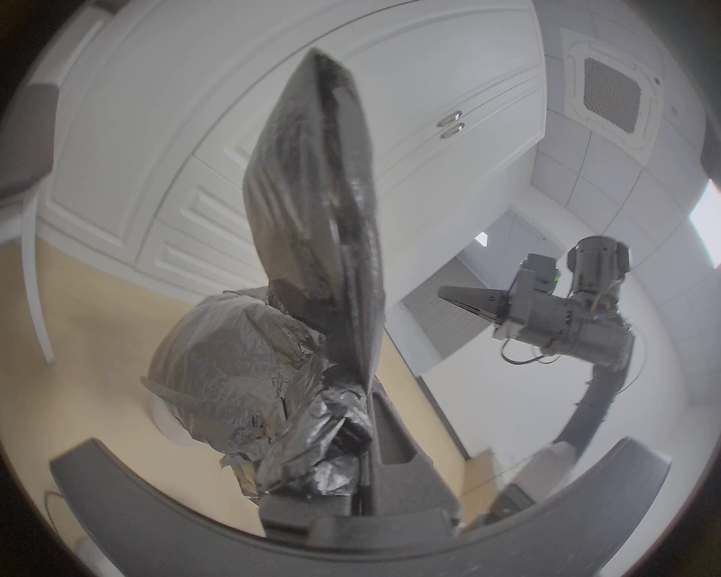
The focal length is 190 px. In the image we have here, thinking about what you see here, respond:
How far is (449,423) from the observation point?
1708 millimetres

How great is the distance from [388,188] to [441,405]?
2183mm

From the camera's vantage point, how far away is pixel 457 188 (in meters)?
0.700

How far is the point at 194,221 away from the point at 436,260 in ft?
7.191

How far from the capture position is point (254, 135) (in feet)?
1.044

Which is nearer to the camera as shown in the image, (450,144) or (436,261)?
(450,144)

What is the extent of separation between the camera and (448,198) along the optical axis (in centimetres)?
72.6

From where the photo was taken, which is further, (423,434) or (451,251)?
(451,251)

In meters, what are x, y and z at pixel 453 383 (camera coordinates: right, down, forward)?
(1.019, 1.027, 1.868)

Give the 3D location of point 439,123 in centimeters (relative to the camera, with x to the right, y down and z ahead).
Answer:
(24.0, -49.6, 44.9)

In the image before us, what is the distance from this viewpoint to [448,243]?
1893mm

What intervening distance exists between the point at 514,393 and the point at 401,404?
1.268m

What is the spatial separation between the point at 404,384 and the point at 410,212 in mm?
1571

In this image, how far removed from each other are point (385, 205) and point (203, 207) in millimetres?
544

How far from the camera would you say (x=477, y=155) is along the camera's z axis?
593 millimetres

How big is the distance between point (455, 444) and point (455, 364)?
0.889 meters

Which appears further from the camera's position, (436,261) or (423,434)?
(436,261)

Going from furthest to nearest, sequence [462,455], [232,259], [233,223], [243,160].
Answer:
[462,455], [232,259], [233,223], [243,160]

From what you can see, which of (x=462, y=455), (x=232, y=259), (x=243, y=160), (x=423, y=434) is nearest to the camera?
(x=243, y=160)

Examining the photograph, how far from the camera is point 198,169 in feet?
1.005

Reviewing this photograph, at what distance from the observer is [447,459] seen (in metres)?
1.254

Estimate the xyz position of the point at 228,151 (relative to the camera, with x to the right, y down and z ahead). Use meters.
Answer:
(-0.285, -0.298, 0.315)

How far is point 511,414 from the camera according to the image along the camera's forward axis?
1.439 meters
